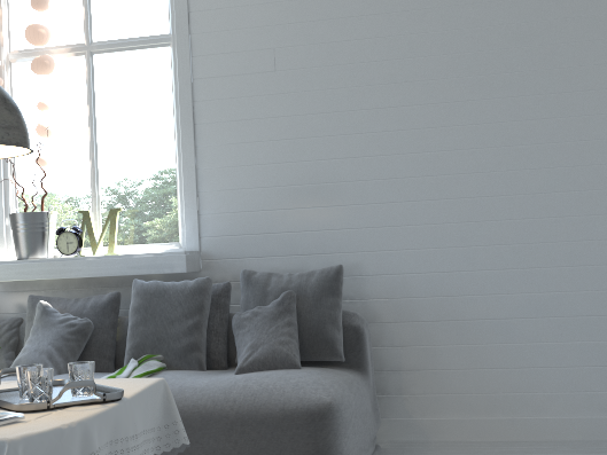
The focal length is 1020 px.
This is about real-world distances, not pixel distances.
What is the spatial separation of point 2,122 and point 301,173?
10.7 feet

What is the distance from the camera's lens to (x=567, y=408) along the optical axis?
6101mm

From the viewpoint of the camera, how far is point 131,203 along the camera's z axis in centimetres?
676

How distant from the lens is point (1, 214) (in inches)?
271

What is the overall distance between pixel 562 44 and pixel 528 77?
0.91 ft

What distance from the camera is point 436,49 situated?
6.28m

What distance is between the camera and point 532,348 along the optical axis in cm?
614

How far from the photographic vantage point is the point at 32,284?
683cm

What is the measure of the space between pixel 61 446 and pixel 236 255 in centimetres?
362

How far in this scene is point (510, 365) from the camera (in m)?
6.17

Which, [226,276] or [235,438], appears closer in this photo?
[235,438]

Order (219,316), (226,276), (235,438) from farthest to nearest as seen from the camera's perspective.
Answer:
(226,276) → (219,316) → (235,438)

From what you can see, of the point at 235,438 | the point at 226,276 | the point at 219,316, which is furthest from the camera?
the point at 226,276

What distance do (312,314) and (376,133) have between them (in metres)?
1.25

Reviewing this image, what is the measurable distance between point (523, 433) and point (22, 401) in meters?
3.55

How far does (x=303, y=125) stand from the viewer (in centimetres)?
645

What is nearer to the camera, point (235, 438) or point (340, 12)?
point (235, 438)

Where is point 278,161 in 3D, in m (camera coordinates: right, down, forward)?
(-0.16, -0.43, 6.48)

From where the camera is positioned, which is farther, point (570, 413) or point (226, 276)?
point (226, 276)

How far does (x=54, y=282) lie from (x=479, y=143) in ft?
9.64

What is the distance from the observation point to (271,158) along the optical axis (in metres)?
6.49

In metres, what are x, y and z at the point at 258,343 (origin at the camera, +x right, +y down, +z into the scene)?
(-0.25, 0.64, 5.65)

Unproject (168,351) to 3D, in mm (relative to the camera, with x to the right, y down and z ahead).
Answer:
(-785, 717, 5882)
